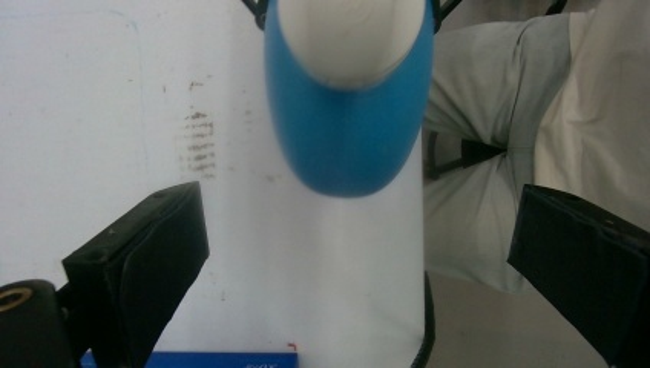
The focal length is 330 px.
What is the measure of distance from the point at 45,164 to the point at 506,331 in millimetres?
1161

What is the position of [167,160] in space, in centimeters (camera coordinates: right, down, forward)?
(-17.2, -2.6, 36.3)

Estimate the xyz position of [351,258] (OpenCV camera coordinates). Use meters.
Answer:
(0.028, 0.080, 0.361)

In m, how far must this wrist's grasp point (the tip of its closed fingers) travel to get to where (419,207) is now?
0.259

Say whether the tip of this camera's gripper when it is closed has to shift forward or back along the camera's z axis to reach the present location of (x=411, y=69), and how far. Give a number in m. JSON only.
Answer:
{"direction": "back", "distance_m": 0.030}

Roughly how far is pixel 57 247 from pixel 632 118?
25.77 inches

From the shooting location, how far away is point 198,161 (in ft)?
1.187

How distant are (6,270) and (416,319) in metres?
0.462

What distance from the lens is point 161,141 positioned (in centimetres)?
36.2

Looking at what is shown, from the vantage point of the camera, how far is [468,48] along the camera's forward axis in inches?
18.20

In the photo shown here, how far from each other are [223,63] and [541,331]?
3.749 ft

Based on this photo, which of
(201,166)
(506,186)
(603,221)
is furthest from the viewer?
(506,186)

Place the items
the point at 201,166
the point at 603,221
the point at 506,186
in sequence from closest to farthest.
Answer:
the point at 603,221 < the point at 201,166 < the point at 506,186

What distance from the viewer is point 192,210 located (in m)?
0.088

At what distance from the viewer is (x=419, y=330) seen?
0.361 meters

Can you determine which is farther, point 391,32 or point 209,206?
point 209,206

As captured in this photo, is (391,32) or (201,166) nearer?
(391,32)

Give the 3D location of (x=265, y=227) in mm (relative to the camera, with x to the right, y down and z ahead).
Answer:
(-65, 47, 363)

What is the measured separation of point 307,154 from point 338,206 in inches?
10.09

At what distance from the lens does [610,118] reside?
383mm

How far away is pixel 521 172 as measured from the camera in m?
0.470

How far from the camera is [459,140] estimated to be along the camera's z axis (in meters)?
0.595

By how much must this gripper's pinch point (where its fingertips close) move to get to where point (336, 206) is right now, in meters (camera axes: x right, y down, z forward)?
(0.002, 0.016, 0.245)

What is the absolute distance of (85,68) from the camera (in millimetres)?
362

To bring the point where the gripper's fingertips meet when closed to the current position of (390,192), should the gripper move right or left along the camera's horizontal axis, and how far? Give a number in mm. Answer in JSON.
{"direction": "right", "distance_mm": 59}

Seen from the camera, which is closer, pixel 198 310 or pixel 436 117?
pixel 198 310

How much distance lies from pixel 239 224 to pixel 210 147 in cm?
8.9
